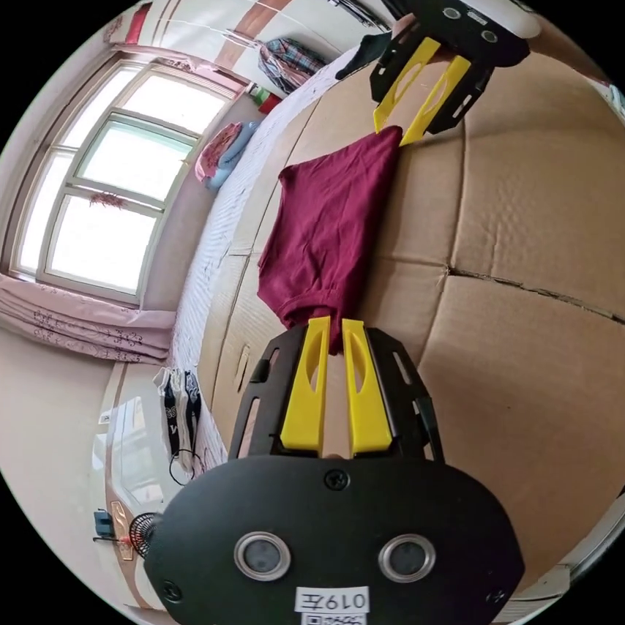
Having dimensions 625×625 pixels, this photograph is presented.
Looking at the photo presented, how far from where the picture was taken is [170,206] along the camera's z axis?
1966 mm

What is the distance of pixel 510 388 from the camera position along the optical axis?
0.365 feet

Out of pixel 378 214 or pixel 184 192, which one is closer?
pixel 378 214

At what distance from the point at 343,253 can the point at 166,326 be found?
8.220 feet

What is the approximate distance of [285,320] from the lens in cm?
32.8

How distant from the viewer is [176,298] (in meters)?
2.219

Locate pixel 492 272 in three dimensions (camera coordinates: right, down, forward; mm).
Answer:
(162, -39, 141)

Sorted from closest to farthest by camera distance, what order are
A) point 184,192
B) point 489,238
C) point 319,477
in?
point 319,477 → point 489,238 → point 184,192

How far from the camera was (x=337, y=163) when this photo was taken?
0.319 m

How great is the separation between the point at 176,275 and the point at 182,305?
0.560m

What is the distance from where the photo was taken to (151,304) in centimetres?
206.7

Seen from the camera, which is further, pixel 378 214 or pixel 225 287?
pixel 225 287

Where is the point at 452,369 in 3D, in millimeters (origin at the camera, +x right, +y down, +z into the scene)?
(127, 52, 156)

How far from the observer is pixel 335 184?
30.5cm

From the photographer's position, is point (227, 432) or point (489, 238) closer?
point (489, 238)

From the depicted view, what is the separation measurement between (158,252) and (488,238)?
9.278ft

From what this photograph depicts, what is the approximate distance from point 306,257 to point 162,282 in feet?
8.394

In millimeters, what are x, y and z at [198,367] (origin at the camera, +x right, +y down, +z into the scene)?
(-534, 246, 865)

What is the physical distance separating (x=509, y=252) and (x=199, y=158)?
99.61 inches

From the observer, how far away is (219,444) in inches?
22.39

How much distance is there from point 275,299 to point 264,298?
3.3 cm

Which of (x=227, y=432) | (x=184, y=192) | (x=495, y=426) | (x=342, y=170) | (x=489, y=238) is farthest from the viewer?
(x=184, y=192)

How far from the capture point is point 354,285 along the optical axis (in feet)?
0.798
